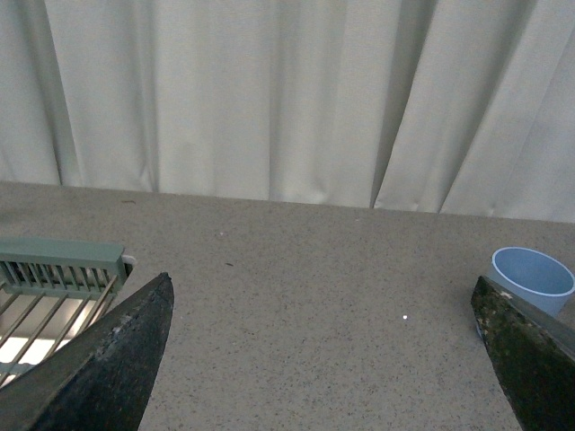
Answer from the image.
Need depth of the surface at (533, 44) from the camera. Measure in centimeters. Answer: 49.7cm
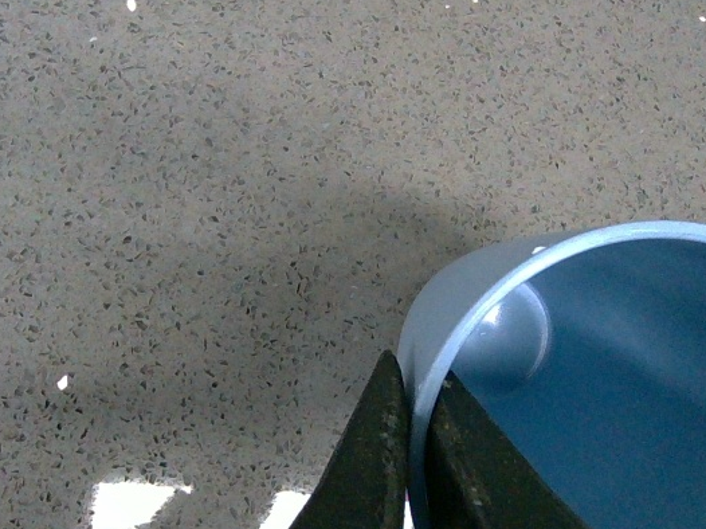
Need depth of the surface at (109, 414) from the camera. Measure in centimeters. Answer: 16.9cm
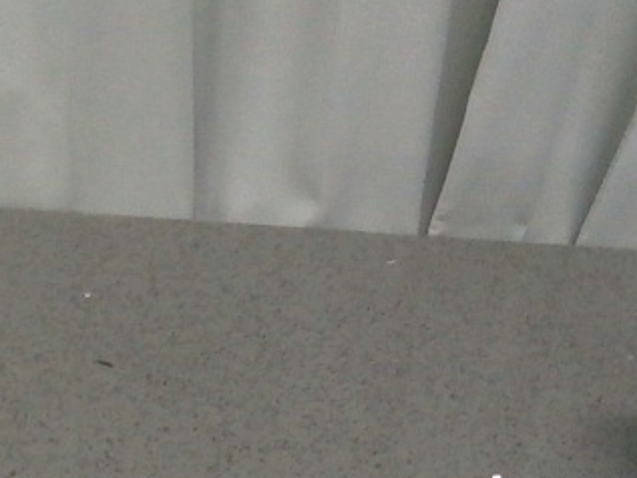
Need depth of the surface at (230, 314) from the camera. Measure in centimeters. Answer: 56.4cm
